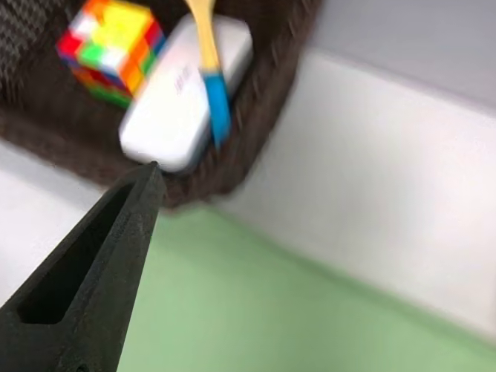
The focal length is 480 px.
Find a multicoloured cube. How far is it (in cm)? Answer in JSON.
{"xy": [112, 39], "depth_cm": 35.4}
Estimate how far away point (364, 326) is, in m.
0.325
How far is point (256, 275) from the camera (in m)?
0.348
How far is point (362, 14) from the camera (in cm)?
35.7
